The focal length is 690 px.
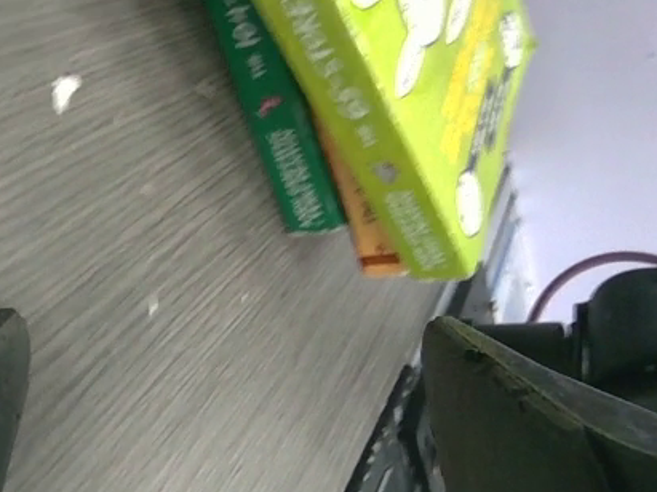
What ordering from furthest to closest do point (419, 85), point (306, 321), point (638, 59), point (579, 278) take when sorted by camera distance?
point (579, 278), point (638, 59), point (306, 321), point (419, 85)

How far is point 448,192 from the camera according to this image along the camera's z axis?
230 millimetres

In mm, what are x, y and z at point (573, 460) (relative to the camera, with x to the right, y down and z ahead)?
(29, 26, 88)

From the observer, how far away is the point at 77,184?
0.548ft

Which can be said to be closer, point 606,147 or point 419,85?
point 419,85

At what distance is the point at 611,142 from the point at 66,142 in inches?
23.18

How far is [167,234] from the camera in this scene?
199 mm

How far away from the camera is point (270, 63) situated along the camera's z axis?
224 millimetres

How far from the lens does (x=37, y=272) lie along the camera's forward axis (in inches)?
6.01

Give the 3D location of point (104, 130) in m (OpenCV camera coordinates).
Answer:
(-0.060, -0.031, 0.178)

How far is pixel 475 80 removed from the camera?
25.6 centimetres

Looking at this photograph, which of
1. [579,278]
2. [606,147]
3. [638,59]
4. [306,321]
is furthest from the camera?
[579,278]

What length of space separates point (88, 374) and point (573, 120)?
58.5cm

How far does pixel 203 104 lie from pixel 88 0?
5.5 centimetres

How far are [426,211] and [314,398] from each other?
0.095m

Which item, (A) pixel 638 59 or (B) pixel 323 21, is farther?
(A) pixel 638 59

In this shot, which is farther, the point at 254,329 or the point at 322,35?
the point at 254,329

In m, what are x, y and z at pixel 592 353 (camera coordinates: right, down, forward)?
(0.137, 0.057, 0.384)

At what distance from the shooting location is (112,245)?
17.7 cm

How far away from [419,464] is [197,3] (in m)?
0.253

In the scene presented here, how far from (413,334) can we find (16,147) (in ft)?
0.929

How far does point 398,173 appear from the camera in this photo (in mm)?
216

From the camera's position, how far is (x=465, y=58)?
24.8cm
